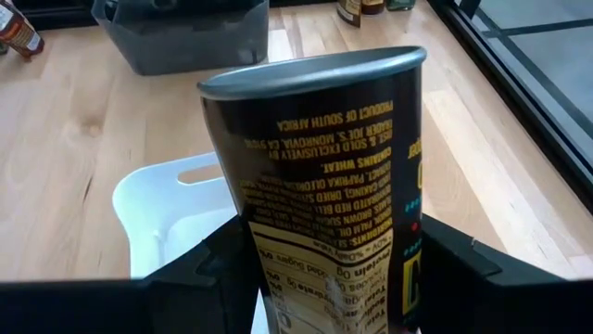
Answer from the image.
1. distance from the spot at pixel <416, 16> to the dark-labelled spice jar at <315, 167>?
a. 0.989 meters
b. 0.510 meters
b
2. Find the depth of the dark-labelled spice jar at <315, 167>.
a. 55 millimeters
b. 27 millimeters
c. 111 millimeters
a
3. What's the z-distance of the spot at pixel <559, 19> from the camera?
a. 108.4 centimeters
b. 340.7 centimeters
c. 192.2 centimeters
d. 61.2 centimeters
c
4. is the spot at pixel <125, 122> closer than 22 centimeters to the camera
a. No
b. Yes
a
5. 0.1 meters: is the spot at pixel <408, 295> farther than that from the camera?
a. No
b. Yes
a
